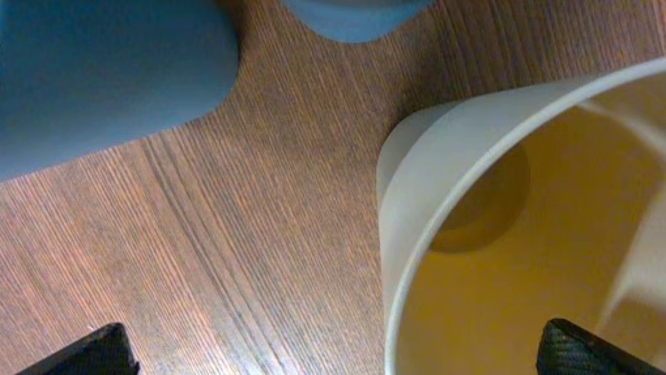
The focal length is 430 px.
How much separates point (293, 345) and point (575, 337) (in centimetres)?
19.4

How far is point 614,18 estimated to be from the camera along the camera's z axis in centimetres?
21.1

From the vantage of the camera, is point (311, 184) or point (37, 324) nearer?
point (311, 184)

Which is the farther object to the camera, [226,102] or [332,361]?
[332,361]

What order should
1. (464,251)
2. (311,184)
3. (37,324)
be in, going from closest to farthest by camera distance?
(464,251) → (311,184) → (37,324)

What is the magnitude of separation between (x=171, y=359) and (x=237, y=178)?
0.120 metres

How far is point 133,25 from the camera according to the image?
0.313 feet

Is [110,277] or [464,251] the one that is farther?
[110,277]

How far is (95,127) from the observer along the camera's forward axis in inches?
4.00

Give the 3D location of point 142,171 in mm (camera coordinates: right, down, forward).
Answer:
(-104, -9, 233)

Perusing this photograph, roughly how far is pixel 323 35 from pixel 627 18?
154mm

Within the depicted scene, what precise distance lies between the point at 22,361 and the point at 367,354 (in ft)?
0.693

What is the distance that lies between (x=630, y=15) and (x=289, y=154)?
0.187m

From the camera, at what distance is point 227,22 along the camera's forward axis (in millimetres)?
204

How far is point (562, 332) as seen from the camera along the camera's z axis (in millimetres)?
86

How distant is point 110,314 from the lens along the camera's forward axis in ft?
0.822

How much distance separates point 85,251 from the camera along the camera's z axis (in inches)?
9.58

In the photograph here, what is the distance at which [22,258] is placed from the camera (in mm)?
246

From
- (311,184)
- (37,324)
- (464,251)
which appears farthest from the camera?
(37,324)

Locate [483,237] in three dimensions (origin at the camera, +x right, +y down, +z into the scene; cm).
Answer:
(7.5, 2.5, 20.9)

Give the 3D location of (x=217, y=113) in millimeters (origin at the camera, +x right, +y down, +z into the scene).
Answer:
(-61, -39, 226)

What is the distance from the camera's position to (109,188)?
236 millimetres

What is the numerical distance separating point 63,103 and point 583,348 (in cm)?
10.9
